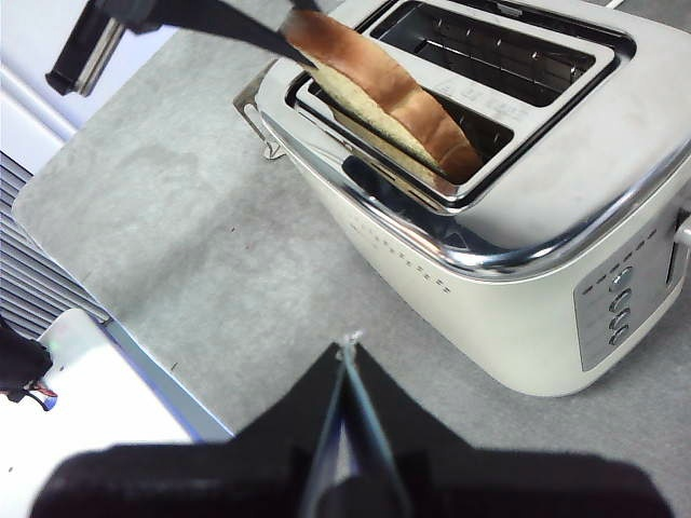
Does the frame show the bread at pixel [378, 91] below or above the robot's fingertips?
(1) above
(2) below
1

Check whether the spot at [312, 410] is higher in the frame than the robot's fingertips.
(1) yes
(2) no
2

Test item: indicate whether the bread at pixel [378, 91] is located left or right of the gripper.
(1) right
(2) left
1

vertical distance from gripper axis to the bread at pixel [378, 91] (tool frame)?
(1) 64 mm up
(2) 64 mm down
1

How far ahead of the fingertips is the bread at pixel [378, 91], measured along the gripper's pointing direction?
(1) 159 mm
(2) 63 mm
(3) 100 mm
3

